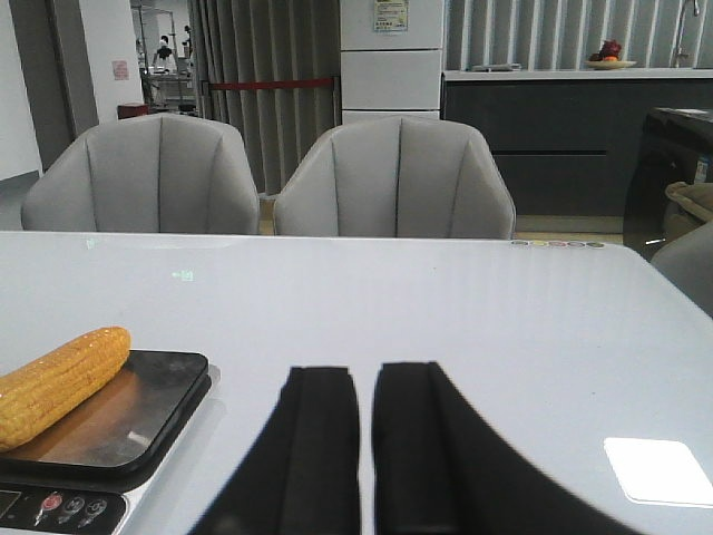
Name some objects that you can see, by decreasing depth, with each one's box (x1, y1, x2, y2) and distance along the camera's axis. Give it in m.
1. beige cushion: [665, 182, 713, 223]; 1.462 m
2. gray upholstered chair: [22, 114, 260, 234]; 1.223 m
3. gray upholstered chair: [274, 116, 516, 239]; 1.186 m
4. gray upholstered chair: [652, 222, 713, 317]; 0.733 m
5. white square sheet: [604, 438, 713, 507]; 0.386 m

